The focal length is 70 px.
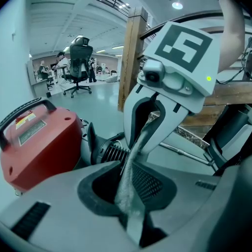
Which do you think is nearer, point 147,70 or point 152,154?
point 147,70

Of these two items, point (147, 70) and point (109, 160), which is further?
point (109, 160)

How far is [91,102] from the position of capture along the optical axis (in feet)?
3.833

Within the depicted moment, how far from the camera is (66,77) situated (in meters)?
1.078

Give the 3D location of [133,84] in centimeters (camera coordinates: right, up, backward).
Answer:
(9.0, 48.8, -79.0)

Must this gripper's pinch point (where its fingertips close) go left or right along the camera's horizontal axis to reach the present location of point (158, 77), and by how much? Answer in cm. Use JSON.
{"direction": "right", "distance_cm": 3.4}

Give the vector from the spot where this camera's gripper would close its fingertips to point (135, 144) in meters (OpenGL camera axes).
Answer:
(0.010, 0.022, -0.007)

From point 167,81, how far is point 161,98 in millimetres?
27

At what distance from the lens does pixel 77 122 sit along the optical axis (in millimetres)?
120

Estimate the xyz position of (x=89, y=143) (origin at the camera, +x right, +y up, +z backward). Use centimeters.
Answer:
(-6.1, -3.0, -11.7)

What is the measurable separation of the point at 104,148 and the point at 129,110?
0.264ft

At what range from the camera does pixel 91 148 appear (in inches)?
4.76

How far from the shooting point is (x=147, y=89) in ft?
0.351

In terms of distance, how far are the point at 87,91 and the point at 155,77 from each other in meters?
2.007

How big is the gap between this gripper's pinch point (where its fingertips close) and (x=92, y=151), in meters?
0.066

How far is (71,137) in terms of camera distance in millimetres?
100

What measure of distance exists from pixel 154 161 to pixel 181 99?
0.551 meters

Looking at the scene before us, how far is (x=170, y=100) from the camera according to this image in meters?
0.093

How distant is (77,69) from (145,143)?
5.779 ft

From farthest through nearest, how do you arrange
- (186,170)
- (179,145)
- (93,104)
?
(93,104) → (179,145) → (186,170)

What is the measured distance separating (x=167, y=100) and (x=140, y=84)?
0.050m

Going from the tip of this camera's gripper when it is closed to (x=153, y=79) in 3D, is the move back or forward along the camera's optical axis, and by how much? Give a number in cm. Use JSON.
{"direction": "back", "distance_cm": 2.8}

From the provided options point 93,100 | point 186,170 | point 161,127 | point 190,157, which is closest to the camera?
point 161,127

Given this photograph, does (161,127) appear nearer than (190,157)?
Yes

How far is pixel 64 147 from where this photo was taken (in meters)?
0.086

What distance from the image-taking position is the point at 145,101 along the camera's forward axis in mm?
111

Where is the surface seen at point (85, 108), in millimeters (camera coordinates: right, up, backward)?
(-597, 268, -1009)
